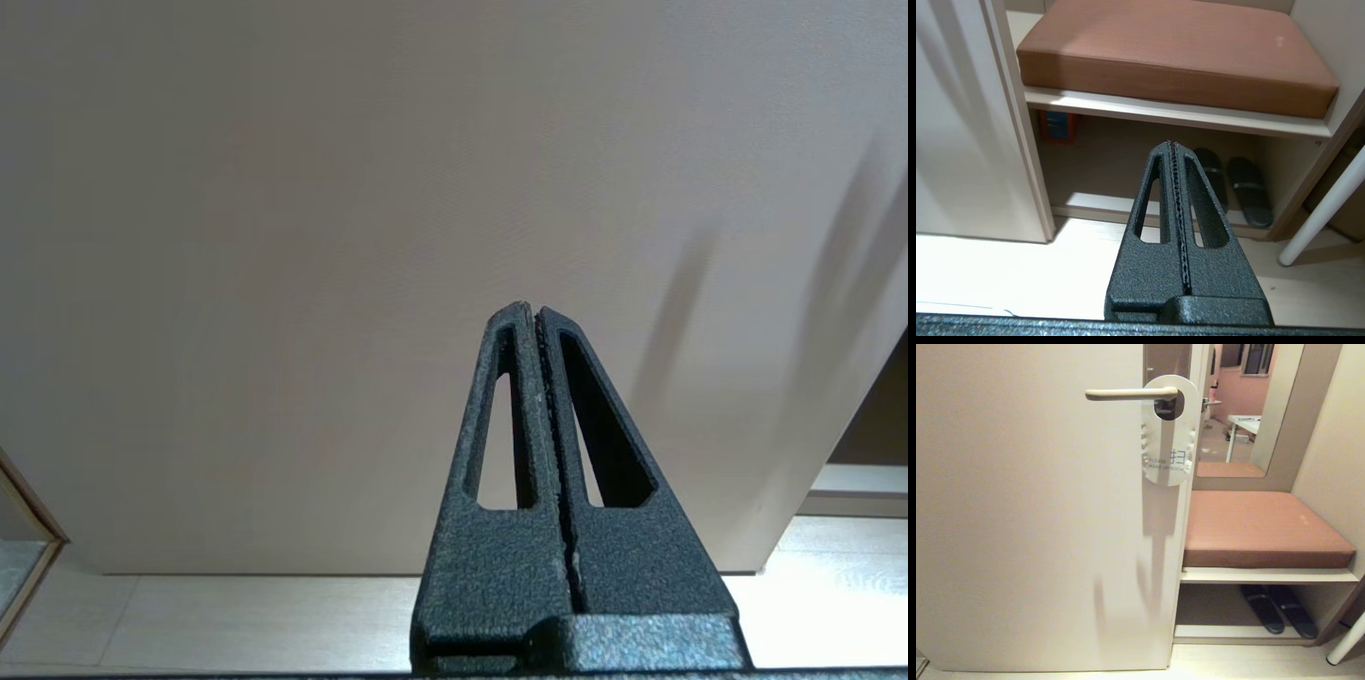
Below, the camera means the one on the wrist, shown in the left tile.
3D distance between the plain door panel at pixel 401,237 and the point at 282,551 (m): 0.504
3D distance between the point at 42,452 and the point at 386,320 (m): 0.438
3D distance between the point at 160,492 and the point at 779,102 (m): 0.745
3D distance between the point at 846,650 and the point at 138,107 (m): 1.005
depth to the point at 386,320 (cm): 57.3
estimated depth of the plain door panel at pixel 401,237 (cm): 51.7
